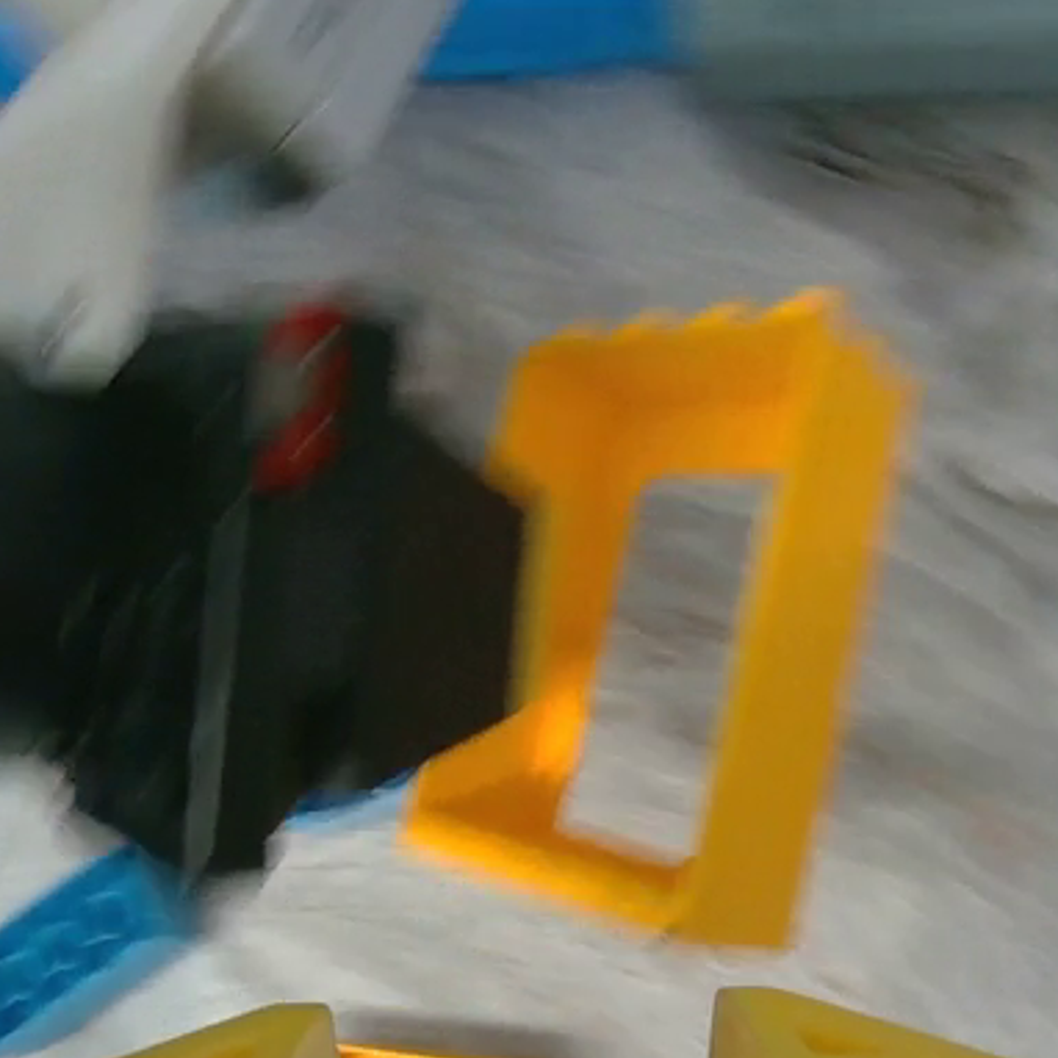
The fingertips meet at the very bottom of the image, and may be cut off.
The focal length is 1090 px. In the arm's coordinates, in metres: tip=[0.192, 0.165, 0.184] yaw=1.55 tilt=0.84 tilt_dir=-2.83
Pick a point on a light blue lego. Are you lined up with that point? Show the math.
Light blue lego: pixel (109, 926)
Going straight down, the gripper lands at: (784, 1018)
Gap right in the picture ~ -0.177 m
Gap up in the picture ~ 0.026 m
Picture right, in the arm's axes = (cos(yaw), sin(yaw)) = (cos(1.55), sin(1.55)) = (0.021, 1.000)
Picture up, in the arm's axes = (-sin(yaw), cos(yaw)) = (-1.000, 0.021)
Move = gap right * picture right + gap up * picture up = -0.177 * (0.021, 1.000) + 0.026 * (-1.000, 0.021) = (-0.030, -0.176) m
Target = tip + move = (0.192, 0.165) + (-0.030, -0.176) = (0.162, -0.011) m
Length of the move = sqrt((-0.030)**2 + (-0.176)**2) = 0.179 m
Lined up (within 0.02 m)? 0.179 >= 0.02, so no
